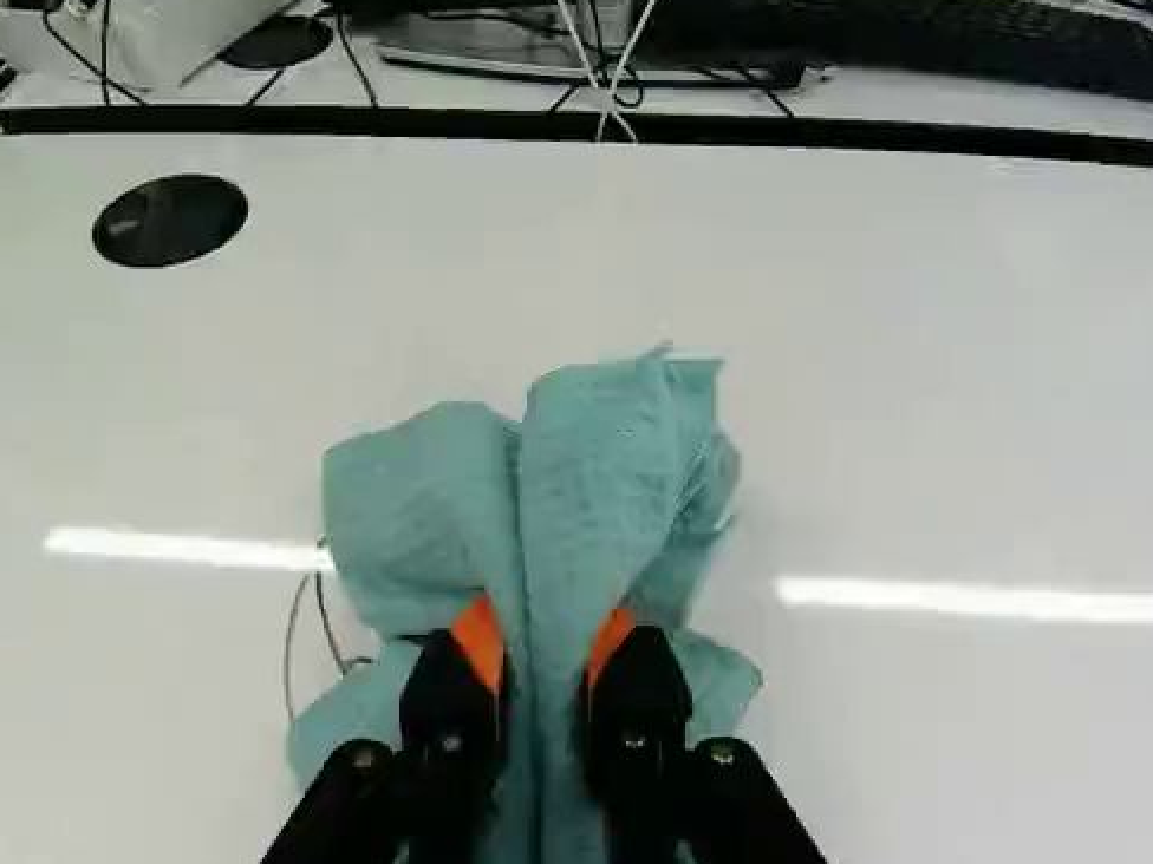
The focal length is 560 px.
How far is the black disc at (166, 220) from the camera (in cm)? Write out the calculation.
Real span ≈ 8.9 cm
Edges: (92, 242), (247, 198)
Apparent span = √((247 − 92)² + (242 − 198)²) = 161 px
Distance = focal length × real span ÷ apparent span = 560 × 8.9 ÷ 161 = 31.0 cm
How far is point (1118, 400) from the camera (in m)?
0.268
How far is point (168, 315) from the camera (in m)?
0.290
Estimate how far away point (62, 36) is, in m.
0.358
